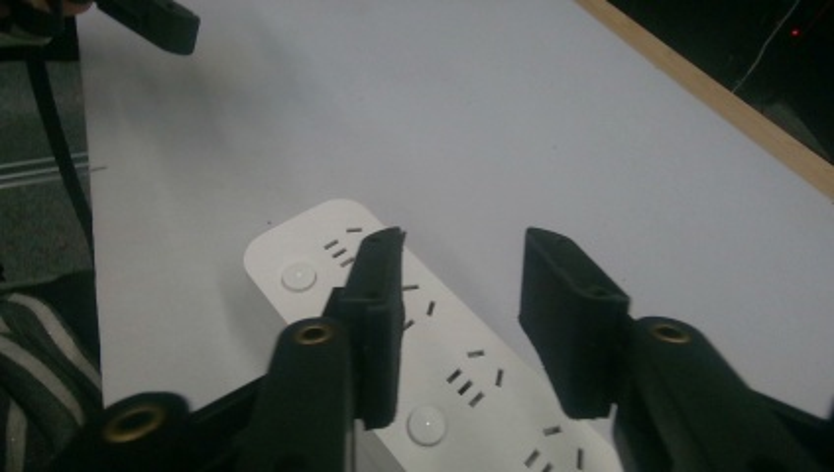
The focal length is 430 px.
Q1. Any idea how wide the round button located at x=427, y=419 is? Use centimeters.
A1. 1.4 cm

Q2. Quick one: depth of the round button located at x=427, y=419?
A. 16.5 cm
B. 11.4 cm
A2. A

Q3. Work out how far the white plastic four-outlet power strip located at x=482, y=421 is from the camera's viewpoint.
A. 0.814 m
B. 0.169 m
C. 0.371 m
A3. B

